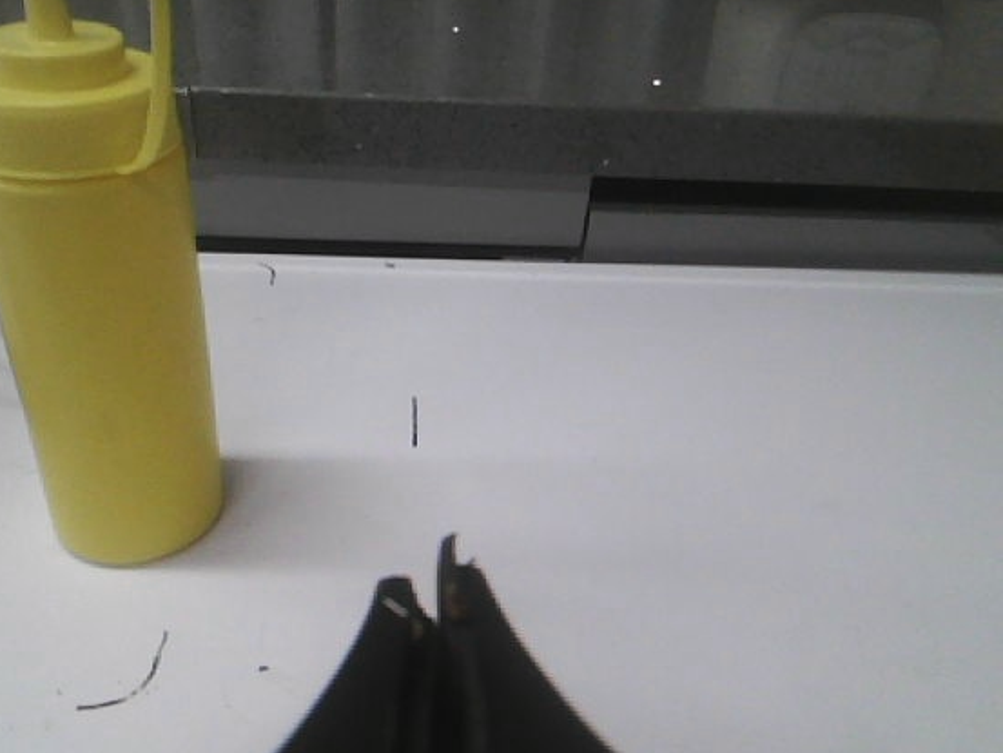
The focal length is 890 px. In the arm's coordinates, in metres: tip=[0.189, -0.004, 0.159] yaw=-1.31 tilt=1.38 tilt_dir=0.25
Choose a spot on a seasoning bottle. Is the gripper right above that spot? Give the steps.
Seasoning bottle: pixel (97, 331)
Spot straight below the gripper: below the picture
Offset right in the picture ≈ -0.098 m
Offset up in the picture ≈ 0.153 m
Picture right, in the arm's axes = (cos(yaw), sin(yaw)) = (cos(-1.31), sin(-1.31)) = (0.258, -0.966)
Picture up, in the arm's axes = (-sin(yaw), cos(yaw)) = (0.966, 0.258)
Move = offset right × picture right + offset up × picture up = -0.098 × (0.258, -0.966) + 0.153 × (0.966, 0.258) = (0.123, 0.134) m
Target = tip + move = (0.189, -0.004) + (0.123, 0.134) = (0.312, 0.130) m
Distance to move = √(0.123² + 0.134²) = 0.182 m
Lined up (within 0.02 m)? 0.182 ≥ 0.02, so no
